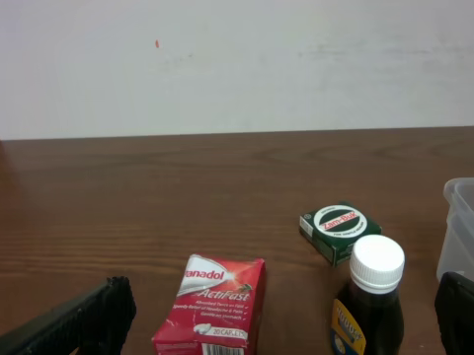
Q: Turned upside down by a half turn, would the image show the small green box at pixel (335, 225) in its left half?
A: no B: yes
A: B
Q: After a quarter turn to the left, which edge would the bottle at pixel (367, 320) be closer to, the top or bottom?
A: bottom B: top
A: B
